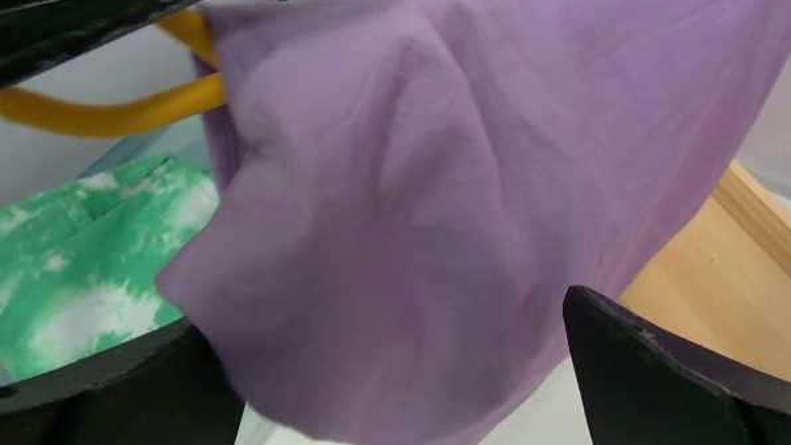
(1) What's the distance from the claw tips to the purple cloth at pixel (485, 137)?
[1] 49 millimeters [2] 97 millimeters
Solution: 1
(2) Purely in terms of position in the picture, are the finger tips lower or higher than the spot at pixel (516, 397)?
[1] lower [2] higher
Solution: 2
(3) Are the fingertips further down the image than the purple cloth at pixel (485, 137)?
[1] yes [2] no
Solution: 1
